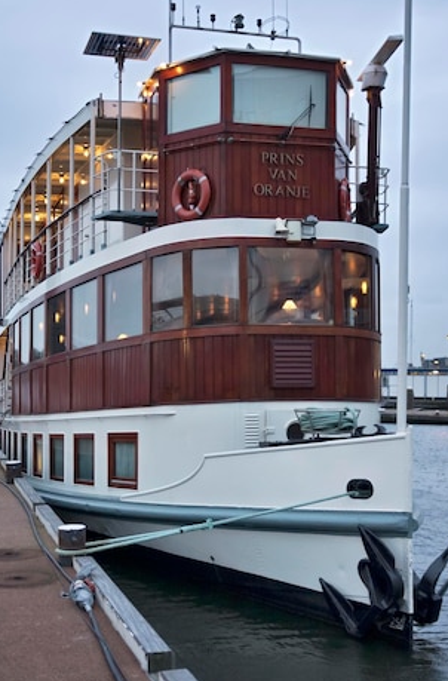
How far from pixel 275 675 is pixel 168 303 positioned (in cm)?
560

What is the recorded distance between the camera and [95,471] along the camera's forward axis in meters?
14.2

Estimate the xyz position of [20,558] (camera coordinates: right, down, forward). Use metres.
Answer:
(-2.45, 2.62, 10.27)

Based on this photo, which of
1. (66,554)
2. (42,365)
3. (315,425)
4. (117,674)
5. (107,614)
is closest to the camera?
(117,674)

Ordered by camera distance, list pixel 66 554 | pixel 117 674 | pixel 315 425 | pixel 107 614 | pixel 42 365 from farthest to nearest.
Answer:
pixel 42 365, pixel 315 425, pixel 66 554, pixel 107 614, pixel 117 674

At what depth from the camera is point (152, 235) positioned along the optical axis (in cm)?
1293

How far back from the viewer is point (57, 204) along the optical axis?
22.0m

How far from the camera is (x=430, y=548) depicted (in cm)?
1984

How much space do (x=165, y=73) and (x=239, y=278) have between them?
3424 mm

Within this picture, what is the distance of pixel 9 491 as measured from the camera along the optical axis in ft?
52.3

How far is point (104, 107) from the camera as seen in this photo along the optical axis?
14.9 meters

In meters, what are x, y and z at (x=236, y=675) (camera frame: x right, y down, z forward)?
(0.14, 3.63, 9.31)

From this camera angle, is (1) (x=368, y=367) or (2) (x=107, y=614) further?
(1) (x=368, y=367)

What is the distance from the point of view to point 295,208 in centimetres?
1254

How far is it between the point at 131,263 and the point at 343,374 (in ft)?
12.3

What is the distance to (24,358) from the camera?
779 inches

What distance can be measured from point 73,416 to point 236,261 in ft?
15.9

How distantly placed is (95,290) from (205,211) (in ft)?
10.5

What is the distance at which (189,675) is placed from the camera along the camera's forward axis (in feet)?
19.5

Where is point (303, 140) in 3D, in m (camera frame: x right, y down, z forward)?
(1.14, -2.89, 12.58)

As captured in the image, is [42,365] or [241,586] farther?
[42,365]

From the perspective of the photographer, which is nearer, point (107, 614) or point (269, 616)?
point (107, 614)

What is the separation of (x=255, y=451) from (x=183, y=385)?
203 cm
